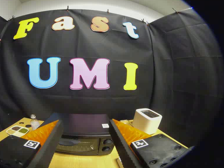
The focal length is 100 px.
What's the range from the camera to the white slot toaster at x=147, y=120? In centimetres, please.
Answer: about 53.3 centimetres
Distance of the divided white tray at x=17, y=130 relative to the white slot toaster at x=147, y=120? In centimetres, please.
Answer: about 86.2 centimetres
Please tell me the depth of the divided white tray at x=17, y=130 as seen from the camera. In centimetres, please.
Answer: about 32.3 centimetres
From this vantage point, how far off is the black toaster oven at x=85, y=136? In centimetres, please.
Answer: about 29.5 centimetres
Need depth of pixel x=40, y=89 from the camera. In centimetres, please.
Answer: about 67.4 centimetres
